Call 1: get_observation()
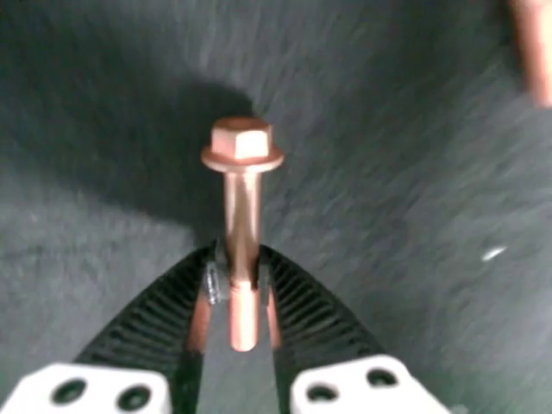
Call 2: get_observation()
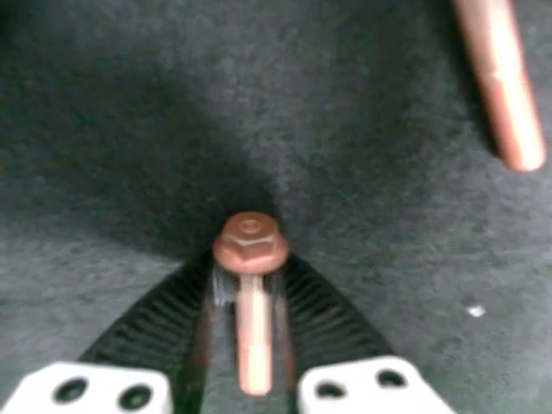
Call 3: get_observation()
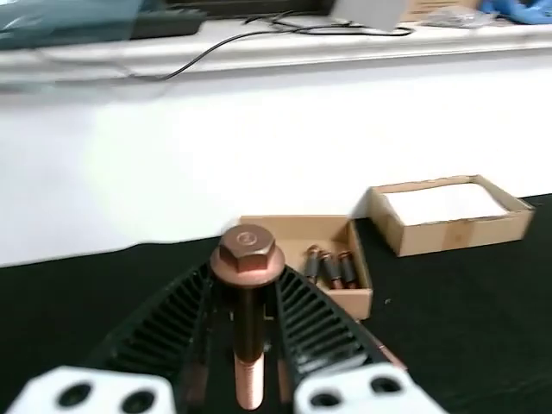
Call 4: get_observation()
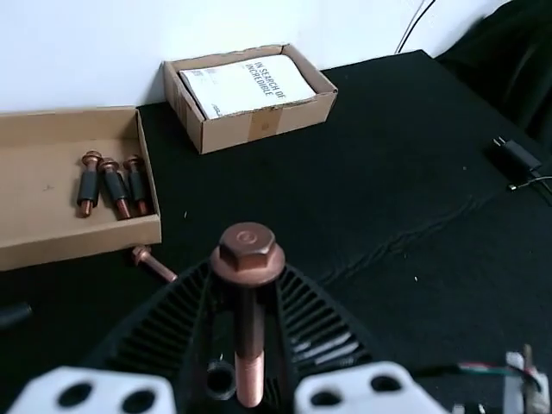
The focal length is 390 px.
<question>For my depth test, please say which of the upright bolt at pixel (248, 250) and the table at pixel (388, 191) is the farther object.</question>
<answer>table</answer>
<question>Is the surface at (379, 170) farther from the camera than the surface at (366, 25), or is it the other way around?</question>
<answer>surface at (366, 25)</answer>
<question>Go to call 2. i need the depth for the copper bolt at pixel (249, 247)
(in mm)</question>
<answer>108</answer>
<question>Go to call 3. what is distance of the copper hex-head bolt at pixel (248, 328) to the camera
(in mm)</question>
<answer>127</answer>
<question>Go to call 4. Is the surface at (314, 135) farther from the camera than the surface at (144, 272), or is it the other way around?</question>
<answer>surface at (314, 135)</answer>
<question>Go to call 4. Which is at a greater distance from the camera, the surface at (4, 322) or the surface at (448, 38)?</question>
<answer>surface at (448, 38)</answer>
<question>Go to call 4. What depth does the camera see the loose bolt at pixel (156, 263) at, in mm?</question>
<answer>342</answer>
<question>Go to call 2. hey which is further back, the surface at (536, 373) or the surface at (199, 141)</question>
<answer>surface at (536, 373)</answer>
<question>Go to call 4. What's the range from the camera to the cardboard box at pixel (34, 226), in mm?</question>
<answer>340</answer>
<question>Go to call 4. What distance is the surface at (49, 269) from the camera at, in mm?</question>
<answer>330</answer>
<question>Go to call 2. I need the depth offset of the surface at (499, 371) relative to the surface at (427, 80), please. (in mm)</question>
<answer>52</answer>
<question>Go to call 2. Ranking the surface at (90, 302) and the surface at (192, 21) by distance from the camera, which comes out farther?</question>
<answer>surface at (90, 302)</answer>
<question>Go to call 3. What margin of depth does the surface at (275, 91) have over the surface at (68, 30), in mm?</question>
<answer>101</answer>
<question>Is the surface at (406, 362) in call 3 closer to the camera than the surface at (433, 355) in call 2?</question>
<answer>no</answer>
